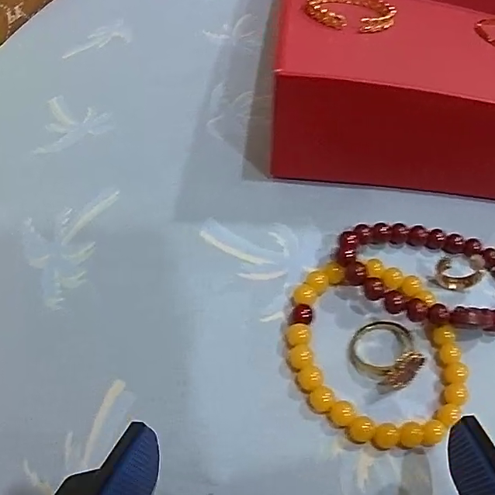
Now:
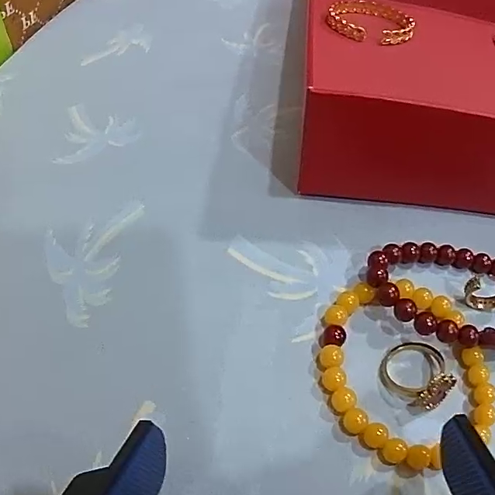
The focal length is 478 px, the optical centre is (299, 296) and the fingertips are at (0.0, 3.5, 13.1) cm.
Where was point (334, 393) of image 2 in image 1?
[301, 372]
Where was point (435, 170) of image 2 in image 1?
[407, 151]
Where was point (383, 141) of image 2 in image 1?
[353, 123]
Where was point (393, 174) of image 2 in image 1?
[365, 156]
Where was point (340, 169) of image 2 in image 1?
[313, 152]
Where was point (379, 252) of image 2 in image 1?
[349, 232]
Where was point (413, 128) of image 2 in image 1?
[382, 109]
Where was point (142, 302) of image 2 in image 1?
[115, 285]
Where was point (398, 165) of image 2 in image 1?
[369, 147]
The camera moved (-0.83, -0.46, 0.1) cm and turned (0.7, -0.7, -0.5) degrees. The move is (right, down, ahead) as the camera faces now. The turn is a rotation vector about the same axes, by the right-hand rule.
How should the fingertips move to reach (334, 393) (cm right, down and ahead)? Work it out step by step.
Same point in image 1: (301, 372)
Lens distortion: small
With the camera's turn undone = (301, 372) rotated by (-0.7, 0.7, 0.5) degrees = (306, 378)
Disparity in x = 306 − 334 = -28 px
Pixels from centre = 306 − 299 = 7 px
Depth = (focal length × move right − pixels from centre × move ahead) / disparity = (478 × (-0.83) − 7 × 0.1) / (-28) = (-396.74 − 0.7) / (-28) = -397.44 / (-28) = 14.2 cm
Right of the camera = (x − centre x) × depth / focal length = (334 − 299) × 14.2 / 478 = 1.0 cm
Down from the camera = (y − centre y) × depth / focal length = (393 − 296) × 14.2 / 478 = 2.9 cm
Offset = (right, down, depth) − fingertips = (1.0, 2.9, 14.2) − (0.0, 3.5, 13.1) = (1.0, -0.6, 1.1) cm
If I closed now, would that point be between the fingertips? maybe
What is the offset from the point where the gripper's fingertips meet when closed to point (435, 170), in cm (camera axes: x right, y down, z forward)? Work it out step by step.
Same point in image 1: (407, 151)
Lens distortion: too large to triangulate
Depth by eye ≈ 17.1 cm
Right of the camera ≈ 5.1 cm
Down from the camera ≈ -4.8 cm
Offset = (right, down, depth) − fingertips = (5.1, -4.8, 17.1) − (0.0, 3.5, 13.1) = (5.1, -8.3, 4.0) cm
If I closed now, would that point be between the fingertips? no
